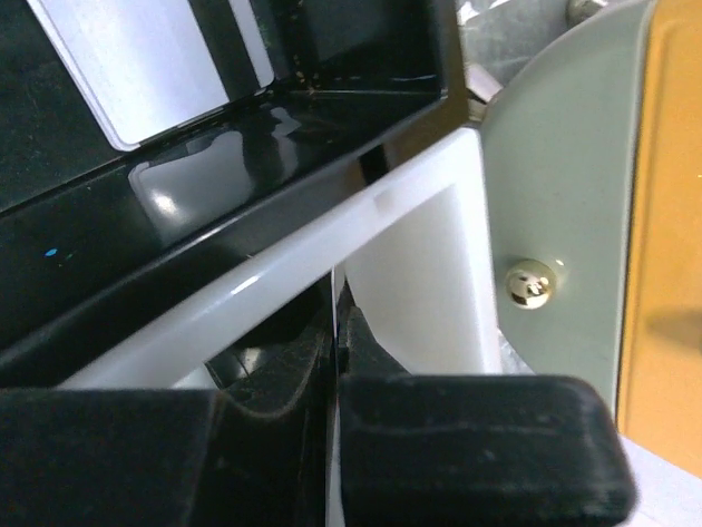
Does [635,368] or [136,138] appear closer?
[136,138]

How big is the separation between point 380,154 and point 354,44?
40 millimetres

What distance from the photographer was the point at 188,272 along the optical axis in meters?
0.071

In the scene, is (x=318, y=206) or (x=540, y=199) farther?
(x=540, y=199)

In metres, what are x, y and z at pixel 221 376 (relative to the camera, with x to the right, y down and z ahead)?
(-0.049, 0.043, 0.166)

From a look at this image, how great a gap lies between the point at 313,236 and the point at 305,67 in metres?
0.072

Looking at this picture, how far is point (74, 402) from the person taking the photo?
0.109 feet

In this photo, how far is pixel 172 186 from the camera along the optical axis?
0.096m

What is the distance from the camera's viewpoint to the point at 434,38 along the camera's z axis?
0.094 meters

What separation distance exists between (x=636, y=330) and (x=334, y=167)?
163 mm

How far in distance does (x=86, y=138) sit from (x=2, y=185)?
23 millimetres

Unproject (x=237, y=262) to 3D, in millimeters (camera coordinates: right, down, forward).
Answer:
(-20, 0, 77)

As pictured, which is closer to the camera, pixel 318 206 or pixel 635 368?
pixel 318 206

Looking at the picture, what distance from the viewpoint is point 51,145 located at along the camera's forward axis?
11.5 cm

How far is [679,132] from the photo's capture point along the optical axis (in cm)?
12.6

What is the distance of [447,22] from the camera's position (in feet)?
0.307

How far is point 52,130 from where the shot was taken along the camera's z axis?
114 mm

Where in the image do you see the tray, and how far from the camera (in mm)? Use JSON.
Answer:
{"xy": [251, 288], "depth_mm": 78}
